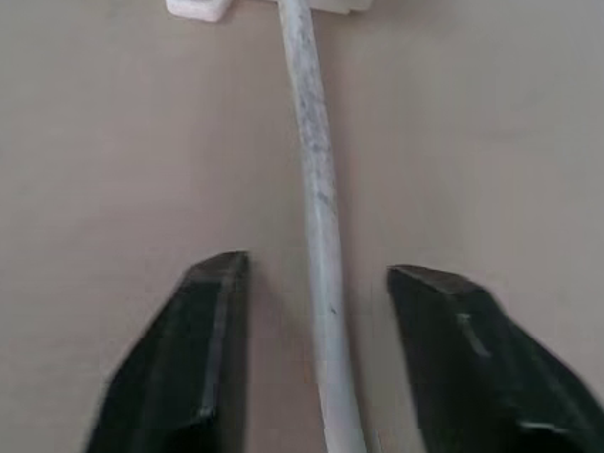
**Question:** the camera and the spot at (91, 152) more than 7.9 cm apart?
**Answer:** yep

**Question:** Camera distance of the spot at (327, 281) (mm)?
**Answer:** 107 mm or so.

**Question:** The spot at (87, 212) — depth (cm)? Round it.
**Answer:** Roughly 12 cm.

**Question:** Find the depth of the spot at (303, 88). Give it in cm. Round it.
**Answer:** I'd estimate 12 cm.

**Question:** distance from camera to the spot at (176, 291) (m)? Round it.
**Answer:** 0.08 m.

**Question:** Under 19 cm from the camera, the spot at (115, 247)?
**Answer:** yep

